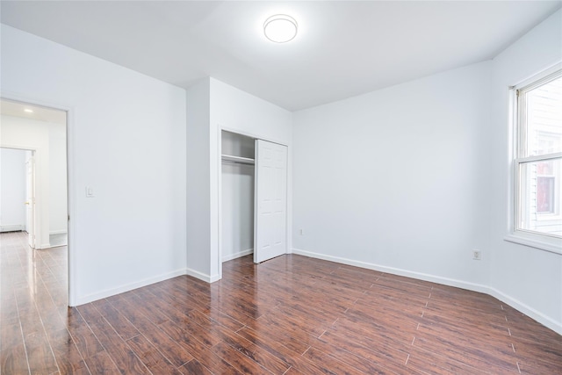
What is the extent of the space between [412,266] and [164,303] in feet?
11.0

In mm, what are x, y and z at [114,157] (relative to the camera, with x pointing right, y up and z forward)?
(-2069, 371, 2918)

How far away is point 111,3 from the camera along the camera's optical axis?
1.96 m

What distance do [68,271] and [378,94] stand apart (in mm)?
4705

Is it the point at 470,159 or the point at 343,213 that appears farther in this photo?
the point at 343,213

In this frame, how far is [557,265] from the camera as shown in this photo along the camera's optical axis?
6.97ft

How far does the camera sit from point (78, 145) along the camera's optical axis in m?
2.64

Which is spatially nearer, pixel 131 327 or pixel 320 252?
pixel 131 327

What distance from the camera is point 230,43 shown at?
2.50m

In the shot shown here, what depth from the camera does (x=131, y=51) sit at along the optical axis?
2.64m

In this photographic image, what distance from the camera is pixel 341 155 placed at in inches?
164

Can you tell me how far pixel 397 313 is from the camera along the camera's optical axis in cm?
247

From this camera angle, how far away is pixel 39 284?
3150 mm

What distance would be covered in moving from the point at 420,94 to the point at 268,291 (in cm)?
345

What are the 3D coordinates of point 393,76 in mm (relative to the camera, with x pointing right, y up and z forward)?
(1586, 1555, 3297)

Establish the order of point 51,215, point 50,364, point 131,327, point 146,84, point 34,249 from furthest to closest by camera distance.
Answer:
point 51,215 > point 34,249 > point 146,84 > point 131,327 > point 50,364

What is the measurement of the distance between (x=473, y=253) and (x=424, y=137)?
1.65 metres

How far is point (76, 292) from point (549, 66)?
5310mm

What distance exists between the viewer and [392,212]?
362cm

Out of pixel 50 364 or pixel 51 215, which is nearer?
pixel 50 364

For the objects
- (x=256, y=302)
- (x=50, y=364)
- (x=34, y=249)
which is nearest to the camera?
(x=50, y=364)

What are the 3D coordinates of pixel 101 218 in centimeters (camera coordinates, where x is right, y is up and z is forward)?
(-214, -37, 279)

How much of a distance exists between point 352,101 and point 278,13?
232cm
